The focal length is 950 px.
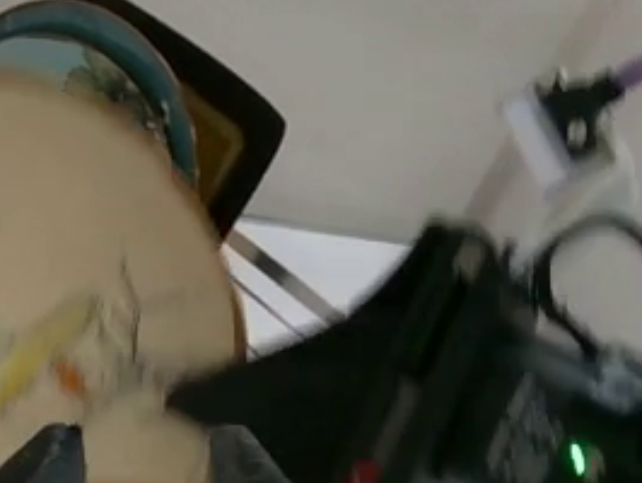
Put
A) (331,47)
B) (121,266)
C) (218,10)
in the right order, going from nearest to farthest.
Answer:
1. (121,266)
2. (218,10)
3. (331,47)

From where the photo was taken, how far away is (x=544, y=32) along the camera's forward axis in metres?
1.058

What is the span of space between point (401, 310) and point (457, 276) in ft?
0.072

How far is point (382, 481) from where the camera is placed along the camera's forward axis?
291 mm

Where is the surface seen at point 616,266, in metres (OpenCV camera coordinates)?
(0.299, 0.029, 1.024)

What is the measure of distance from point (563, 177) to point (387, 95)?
2.277ft

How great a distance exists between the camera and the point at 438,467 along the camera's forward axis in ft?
0.975

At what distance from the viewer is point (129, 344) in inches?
13.65

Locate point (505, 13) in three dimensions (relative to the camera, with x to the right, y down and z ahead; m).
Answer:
(0.180, -0.226, 1.009)

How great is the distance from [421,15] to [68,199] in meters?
0.665

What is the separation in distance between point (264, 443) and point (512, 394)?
0.288ft

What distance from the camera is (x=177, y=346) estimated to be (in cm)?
35.1

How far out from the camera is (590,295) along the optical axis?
104.2cm

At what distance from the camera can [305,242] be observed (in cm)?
98.0

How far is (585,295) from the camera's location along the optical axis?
104.8cm

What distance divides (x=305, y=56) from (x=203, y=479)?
2.052 ft

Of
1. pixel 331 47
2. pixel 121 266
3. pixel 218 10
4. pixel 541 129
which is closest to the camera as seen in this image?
pixel 541 129

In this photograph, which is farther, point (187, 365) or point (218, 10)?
point (218, 10)

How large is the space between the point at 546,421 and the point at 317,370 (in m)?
0.078

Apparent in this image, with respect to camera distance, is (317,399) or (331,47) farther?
(331,47)

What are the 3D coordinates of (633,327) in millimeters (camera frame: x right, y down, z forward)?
(311, 89, 1001)

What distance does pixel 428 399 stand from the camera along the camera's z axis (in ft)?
0.945
